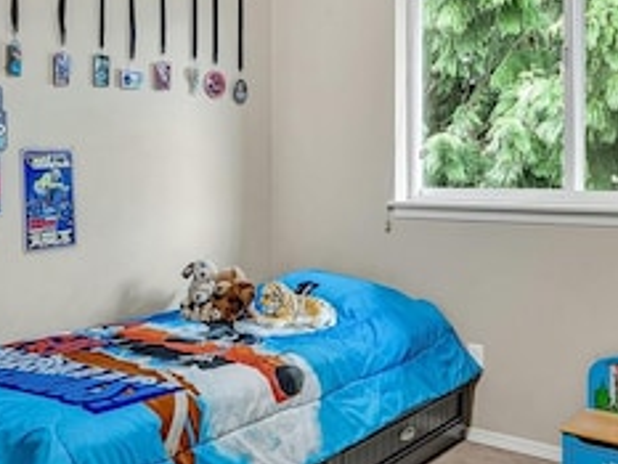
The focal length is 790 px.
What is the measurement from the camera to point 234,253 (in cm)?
375

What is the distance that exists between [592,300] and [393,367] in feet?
2.65

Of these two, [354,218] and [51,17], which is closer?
[51,17]

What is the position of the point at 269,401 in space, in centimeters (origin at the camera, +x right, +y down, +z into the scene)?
(-12, 49, 233)

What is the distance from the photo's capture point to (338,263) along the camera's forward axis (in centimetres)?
371

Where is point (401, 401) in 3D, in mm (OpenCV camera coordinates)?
(331, 602, 2856)

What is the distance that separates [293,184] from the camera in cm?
386

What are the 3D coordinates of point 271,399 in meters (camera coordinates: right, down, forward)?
(-0.11, 0.49, 2.34)

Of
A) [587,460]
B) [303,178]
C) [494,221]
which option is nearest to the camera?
[587,460]

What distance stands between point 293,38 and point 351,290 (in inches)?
54.4

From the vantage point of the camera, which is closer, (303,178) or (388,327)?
(388,327)

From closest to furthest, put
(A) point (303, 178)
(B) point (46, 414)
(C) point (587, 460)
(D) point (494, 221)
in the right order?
(B) point (46, 414) → (C) point (587, 460) → (D) point (494, 221) → (A) point (303, 178)

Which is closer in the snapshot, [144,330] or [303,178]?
[144,330]

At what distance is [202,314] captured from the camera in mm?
2994

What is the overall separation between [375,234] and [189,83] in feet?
3.52

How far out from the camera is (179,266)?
3.48m

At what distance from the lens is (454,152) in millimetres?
3461

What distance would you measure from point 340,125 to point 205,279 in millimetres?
1069

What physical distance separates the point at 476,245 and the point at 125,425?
1.81m

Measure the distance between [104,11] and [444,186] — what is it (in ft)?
5.32

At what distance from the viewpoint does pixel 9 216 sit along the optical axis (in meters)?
2.81

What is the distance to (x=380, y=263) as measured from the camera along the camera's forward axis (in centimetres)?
357

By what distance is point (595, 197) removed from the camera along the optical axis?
3.04m
